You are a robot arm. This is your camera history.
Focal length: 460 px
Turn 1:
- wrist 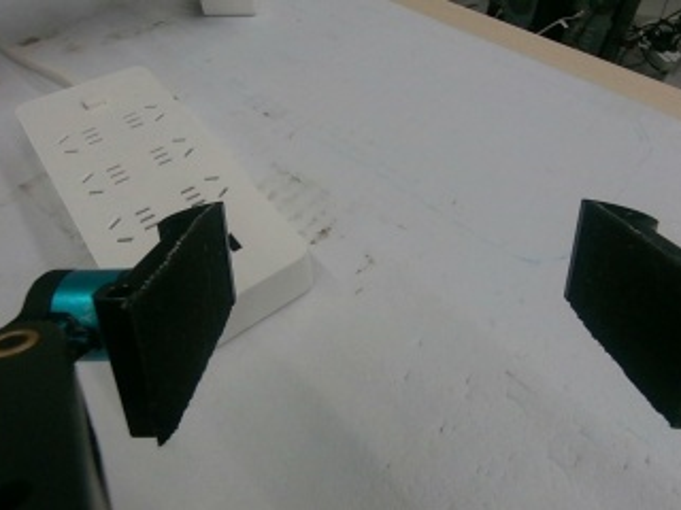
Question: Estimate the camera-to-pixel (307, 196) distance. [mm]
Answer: Roughly 289 millimetres

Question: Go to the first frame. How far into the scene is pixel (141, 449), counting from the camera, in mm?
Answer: Roughly 198 millimetres

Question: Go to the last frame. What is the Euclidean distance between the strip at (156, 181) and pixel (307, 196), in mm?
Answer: Roughly 86 millimetres

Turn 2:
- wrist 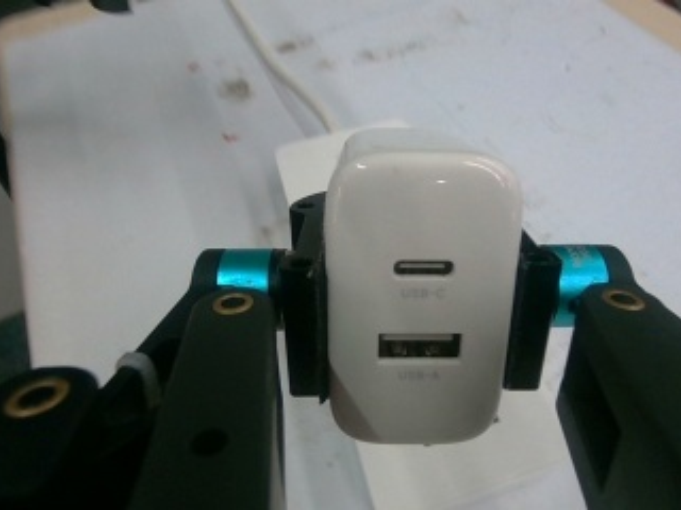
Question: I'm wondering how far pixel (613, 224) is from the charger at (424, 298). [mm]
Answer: Roughly 245 millimetres

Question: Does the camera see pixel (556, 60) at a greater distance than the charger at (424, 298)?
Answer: Yes

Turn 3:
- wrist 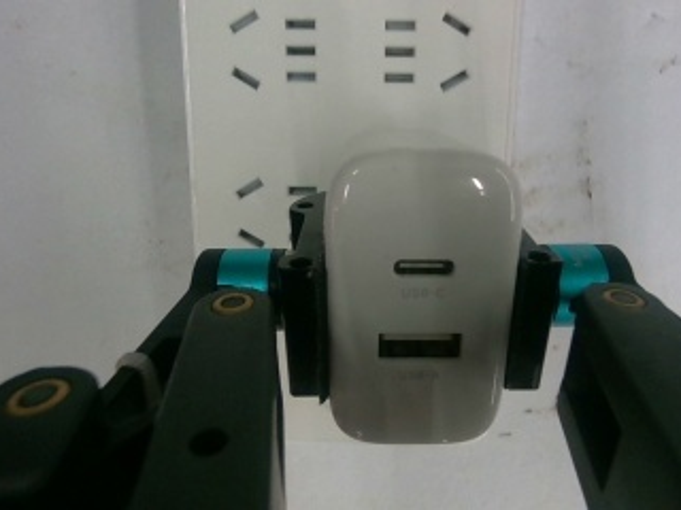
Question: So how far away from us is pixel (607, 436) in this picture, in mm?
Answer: Roughly 63 millimetres

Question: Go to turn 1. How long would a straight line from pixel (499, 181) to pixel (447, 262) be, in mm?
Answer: Roughly 78 millimetres

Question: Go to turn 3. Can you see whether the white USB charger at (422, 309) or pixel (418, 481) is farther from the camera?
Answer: Pixel (418, 481)

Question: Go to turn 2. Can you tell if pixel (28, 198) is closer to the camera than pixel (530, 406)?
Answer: No

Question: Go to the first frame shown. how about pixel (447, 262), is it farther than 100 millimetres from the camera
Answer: Yes

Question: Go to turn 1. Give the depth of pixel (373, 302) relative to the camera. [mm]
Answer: Roughly 240 millimetres

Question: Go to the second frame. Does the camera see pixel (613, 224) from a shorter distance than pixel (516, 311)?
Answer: No

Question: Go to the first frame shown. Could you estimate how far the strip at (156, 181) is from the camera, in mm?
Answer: Roughly 257 millimetres

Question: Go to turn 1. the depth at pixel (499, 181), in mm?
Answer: Roughly 294 millimetres

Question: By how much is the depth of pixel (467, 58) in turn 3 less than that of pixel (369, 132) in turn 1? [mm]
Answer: 211 millimetres

